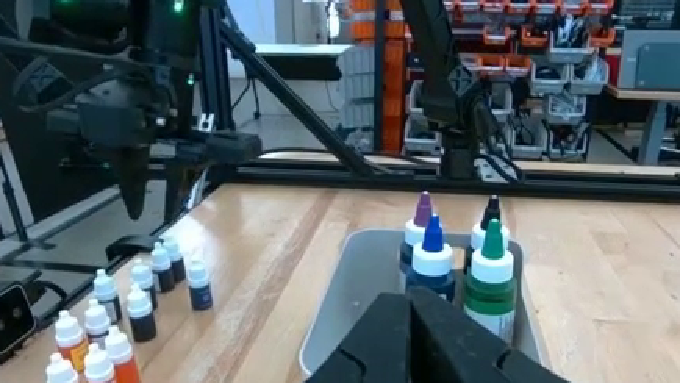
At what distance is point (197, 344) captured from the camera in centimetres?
40.9

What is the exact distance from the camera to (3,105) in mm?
2402

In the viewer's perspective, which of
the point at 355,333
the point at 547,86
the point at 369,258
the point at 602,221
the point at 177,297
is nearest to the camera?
the point at 355,333

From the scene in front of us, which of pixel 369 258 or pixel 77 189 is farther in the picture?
pixel 77 189

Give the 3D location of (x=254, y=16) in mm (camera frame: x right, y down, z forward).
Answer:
(-760, -1550, 4628)

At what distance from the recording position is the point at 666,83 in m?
2.03

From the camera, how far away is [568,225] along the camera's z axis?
2.016ft

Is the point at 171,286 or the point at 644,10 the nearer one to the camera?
the point at 171,286

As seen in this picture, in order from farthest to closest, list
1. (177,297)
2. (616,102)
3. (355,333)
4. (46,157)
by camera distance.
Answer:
(46,157) > (616,102) > (177,297) > (355,333)

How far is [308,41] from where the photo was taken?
4726mm

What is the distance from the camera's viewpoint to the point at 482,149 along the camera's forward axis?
2.416ft

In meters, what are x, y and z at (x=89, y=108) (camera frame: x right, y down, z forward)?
(-0.184, -0.061, 0.383)

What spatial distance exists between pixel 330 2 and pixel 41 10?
179.80 inches

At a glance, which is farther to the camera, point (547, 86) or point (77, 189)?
point (77, 189)

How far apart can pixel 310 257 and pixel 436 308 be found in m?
0.47

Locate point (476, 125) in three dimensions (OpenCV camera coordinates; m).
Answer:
(0.189, -0.090, 0.704)

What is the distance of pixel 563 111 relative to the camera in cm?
215.8

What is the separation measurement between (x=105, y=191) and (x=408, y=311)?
3414 mm

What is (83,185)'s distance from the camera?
9.728ft

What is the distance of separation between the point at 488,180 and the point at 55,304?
55.4cm

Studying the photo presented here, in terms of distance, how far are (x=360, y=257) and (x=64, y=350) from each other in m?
0.23

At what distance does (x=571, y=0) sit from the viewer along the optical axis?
6.777 feet

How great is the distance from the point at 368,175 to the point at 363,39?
210.1cm
